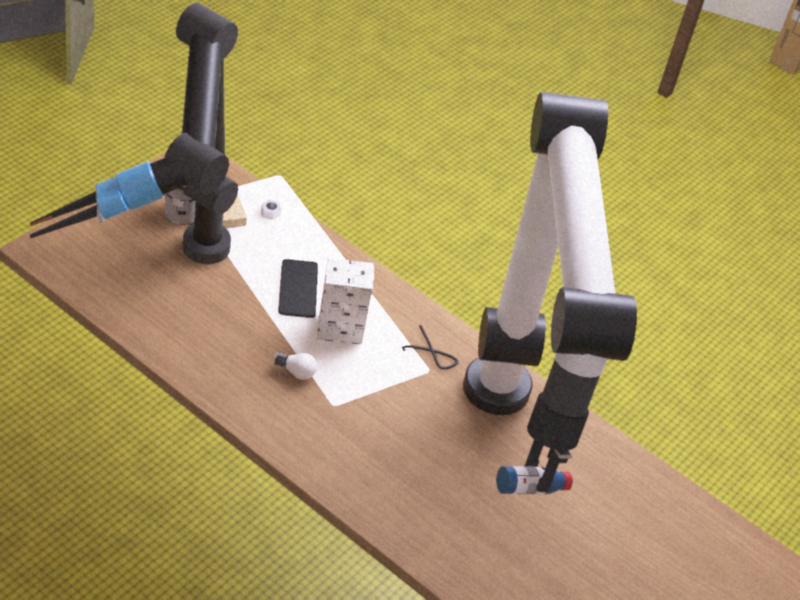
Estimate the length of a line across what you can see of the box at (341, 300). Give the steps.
Real size ≈ 9.2 cm
Opposite edges: (321, 298), (369, 305)
Size in pixels = √((369 - 321)² + (305 - 298)²) = 49 px
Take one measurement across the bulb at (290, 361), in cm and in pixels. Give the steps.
Real size ≈ 8.2 cm
Opposite edges: (275, 356), (315, 370)
Size in pixels = √((315 - 275)² + (370 - 356)²) = 42 px
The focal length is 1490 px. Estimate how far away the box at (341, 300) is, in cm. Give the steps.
Distance = focal length × real size / size in pixels = 1490 × 9.2 / 49 = 279.8 cm
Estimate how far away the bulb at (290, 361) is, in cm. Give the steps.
Distance = focal length × real size / size in pixels = 1490 × 8.2 / 42 = 290.9 cm
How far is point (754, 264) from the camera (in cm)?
432.7
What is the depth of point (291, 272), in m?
2.991
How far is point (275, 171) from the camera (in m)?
4.308
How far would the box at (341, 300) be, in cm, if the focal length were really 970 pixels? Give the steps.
Distance = focal length × real size / size in pixels = 970 × 9.2 / 49 = 182.1 cm
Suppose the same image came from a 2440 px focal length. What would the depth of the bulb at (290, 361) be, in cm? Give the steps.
Distance = focal length × real size / size in pixels = 2440 × 8.2 / 42 = 476.4 cm
